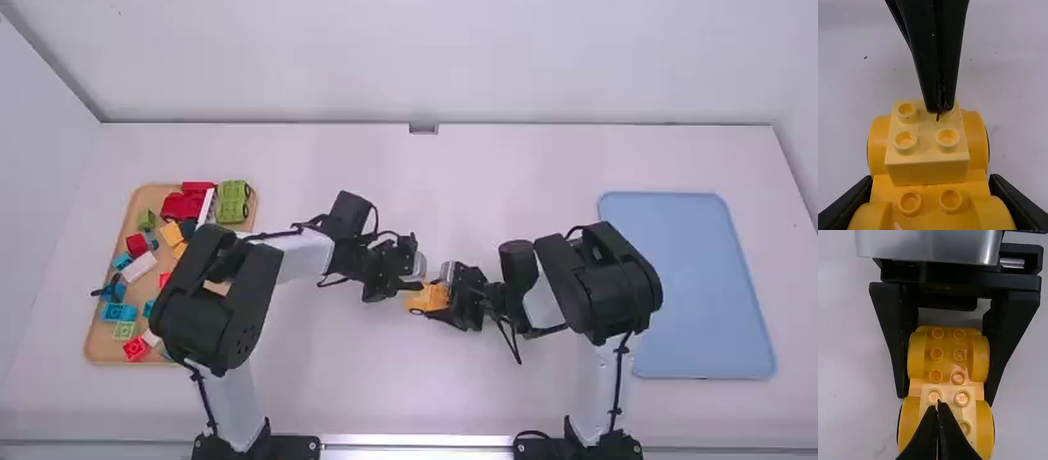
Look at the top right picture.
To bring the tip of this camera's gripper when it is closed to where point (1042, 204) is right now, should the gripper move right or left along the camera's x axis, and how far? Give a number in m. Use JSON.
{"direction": "right", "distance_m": 0.056}

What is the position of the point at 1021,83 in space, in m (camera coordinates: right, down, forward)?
(0.074, -0.026, 0.156)

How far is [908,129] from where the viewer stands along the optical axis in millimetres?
79

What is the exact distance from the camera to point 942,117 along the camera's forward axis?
0.09 m

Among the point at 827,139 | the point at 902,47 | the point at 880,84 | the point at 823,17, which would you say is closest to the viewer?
the point at 827,139

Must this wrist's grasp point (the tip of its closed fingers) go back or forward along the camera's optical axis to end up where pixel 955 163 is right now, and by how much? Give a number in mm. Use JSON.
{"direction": "back", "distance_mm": 20}

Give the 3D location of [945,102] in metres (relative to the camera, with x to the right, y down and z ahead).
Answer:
(0.005, -0.005, 0.076)

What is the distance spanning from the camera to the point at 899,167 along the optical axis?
7.5 centimetres

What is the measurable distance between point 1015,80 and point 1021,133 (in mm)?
55

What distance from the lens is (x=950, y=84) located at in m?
0.07

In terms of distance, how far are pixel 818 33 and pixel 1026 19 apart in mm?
252

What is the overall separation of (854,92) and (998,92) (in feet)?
0.39

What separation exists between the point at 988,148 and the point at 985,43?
13.5cm

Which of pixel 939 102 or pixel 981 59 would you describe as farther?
pixel 981 59

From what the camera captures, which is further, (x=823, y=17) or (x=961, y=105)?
(x=823, y=17)

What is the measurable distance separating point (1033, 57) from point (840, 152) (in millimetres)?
184

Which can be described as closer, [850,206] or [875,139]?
[850,206]

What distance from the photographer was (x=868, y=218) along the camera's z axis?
0.06 metres

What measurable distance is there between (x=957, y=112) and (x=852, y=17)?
23.7cm

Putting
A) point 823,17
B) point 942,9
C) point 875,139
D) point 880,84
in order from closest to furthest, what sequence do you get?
point 942,9
point 875,139
point 880,84
point 823,17

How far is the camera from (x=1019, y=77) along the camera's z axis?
160mm

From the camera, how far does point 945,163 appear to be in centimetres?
7.4

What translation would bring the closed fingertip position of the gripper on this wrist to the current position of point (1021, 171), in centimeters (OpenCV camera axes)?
(5.0, -0.3, 1.3)

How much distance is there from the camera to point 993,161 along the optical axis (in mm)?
113

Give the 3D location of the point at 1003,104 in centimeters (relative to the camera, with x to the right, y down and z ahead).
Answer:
(5.3, -0.8, 14.1)

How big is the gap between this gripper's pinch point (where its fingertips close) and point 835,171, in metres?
0.06

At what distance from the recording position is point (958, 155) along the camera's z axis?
0.07 meters
